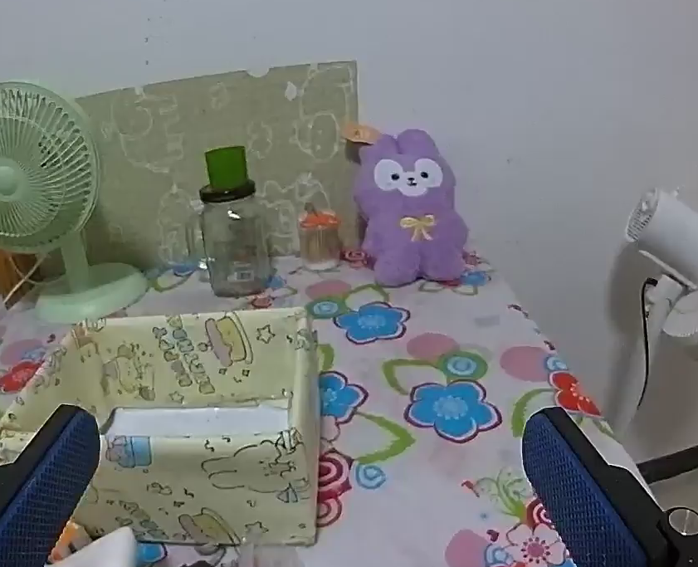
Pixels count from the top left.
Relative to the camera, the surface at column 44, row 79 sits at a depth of 0.640m.
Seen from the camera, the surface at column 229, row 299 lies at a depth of 0.650m.
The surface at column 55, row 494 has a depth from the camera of 0.081m.
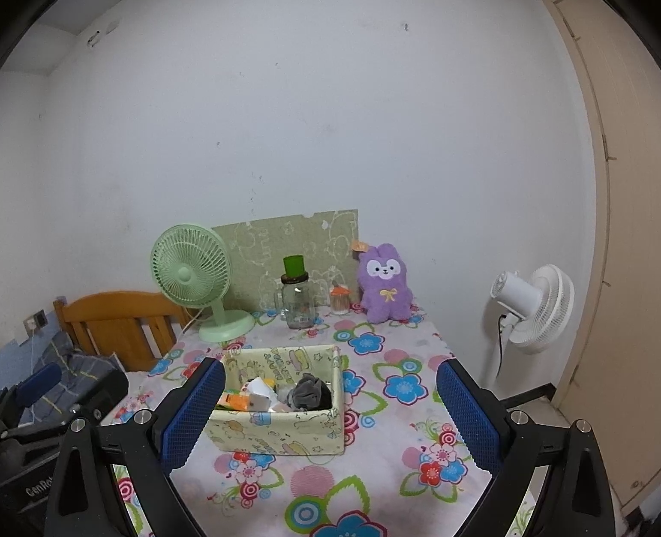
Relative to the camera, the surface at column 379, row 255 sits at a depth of 0.726m.
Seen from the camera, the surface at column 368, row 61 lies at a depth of 0.605m.
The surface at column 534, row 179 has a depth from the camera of 0.694m.
